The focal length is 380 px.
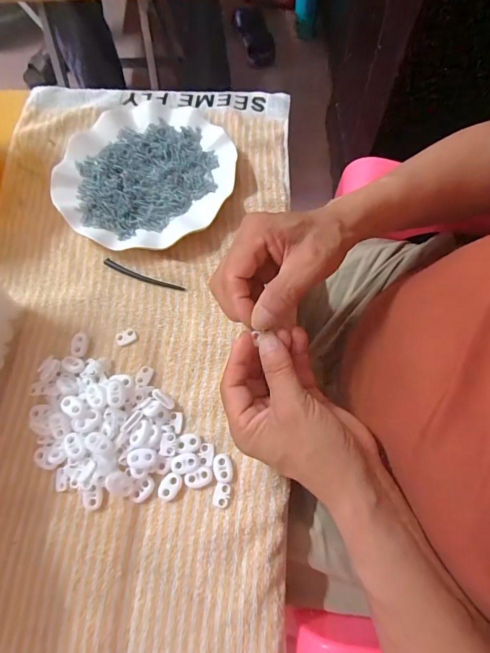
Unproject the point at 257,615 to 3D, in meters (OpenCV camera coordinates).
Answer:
(0.009, 0.212, 0.278)

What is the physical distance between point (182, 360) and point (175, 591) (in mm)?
180

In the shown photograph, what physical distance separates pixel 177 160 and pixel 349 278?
23.0 cm

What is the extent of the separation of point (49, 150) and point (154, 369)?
0.968 feet

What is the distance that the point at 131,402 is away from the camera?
32.9 cm

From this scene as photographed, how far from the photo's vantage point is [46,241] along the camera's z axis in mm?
398

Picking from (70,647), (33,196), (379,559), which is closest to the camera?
(379,559)

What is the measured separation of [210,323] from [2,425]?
0.20 metres

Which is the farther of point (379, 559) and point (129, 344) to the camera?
point (129, 344)

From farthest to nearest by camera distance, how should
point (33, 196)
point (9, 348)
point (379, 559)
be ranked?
point (33, 196), point (9, 348), point (379, 559)

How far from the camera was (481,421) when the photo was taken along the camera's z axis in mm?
239

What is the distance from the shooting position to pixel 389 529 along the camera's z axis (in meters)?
0.25

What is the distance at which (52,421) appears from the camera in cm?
31.4

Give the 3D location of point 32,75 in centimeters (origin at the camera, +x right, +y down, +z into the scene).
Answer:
(-66.6, -78.4, 119.0)

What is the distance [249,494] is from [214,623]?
0.296 ft

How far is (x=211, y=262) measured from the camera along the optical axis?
1.249 ft

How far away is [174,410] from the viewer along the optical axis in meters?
0.33

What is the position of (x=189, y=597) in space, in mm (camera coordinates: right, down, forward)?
(-41, 204, 285)

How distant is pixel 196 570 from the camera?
291 millimetres

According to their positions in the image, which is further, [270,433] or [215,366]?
[215,366]

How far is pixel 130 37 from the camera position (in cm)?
122.7

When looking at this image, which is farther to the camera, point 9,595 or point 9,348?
point 9,348

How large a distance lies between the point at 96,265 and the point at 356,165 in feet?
1.00
